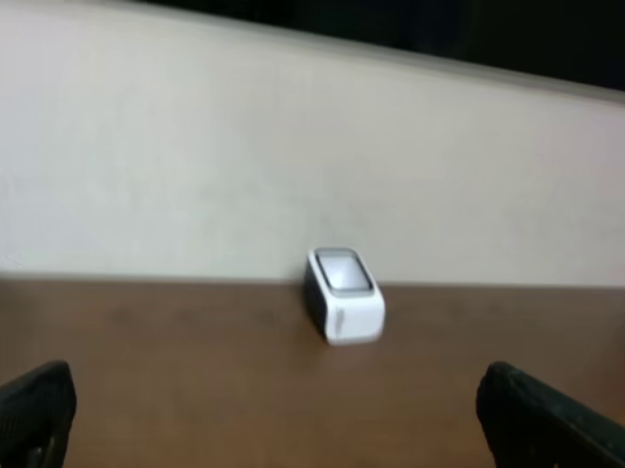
1. What's the distance to the spot at (598,401) from the camera position (meters)? Reply in plain English.
Somewhere near 0.577 meters.
2. What's the distance to the spot at (499,442) from the camera position (meters)? Reply in plain English.
Somewhere near 0.090 meters.
3. What's the distance to the spot at (250,247) from the camera position (meters)? Reply in plain English.
Somewhere near 0.664 meters.
4. What's the distance to the spot at (224,40) from the camera position (meters)? Reply in plain English.
Somewhere near 0.544 meters.
